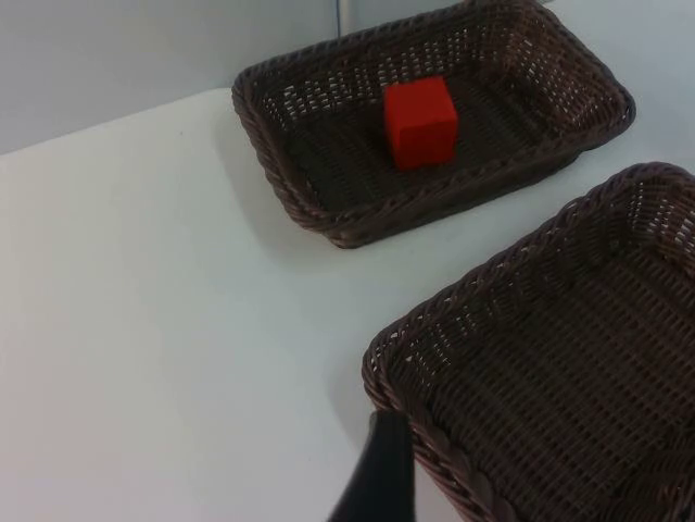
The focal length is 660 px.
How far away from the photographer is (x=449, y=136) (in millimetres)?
542

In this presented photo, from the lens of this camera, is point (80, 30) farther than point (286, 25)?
No

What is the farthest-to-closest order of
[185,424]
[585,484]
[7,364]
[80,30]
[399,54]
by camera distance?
1. [399,54]
2. [80,30]
3. [7,364]
4. [185,424]
5. [585,484]

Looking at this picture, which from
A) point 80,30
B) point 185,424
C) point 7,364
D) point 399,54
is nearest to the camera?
point 185,424

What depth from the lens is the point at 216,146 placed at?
613 mm

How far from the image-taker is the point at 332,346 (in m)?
0.496

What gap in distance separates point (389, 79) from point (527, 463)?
0.357 meters

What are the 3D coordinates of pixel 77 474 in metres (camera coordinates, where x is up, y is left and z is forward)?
(-0.134, 0.183, 0.447)

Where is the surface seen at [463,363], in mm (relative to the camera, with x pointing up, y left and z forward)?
(-63, -78, 467)

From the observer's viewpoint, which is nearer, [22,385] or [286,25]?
[22,385]

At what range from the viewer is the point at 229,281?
530mm

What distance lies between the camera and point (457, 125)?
0.591 m

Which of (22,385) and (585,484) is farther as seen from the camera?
(22,385)

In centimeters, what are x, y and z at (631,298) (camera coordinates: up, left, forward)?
(-1.9, -20.6, 49.6)

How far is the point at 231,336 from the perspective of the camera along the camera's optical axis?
503 millimetres

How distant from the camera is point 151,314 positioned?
515mm

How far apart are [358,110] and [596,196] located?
231 mm

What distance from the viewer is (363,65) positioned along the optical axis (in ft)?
1.939

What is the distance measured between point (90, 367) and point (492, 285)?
0.970ft

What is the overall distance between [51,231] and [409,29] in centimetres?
35.2

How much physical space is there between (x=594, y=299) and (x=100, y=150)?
44.5cm

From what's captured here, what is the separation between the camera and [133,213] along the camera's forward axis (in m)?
0.571

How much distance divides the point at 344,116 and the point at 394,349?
265 millimetres
